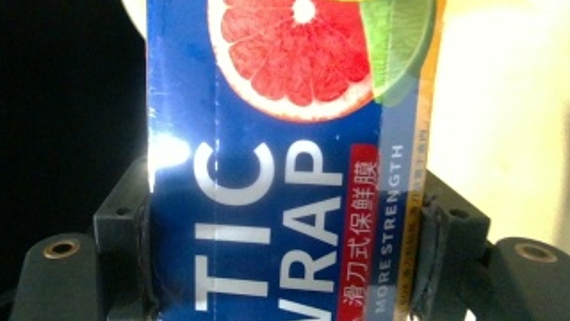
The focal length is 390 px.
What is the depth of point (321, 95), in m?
0.07
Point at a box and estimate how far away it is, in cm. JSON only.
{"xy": [293, 49], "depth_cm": 7.0}
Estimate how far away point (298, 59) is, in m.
0.07
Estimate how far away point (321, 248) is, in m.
0.08
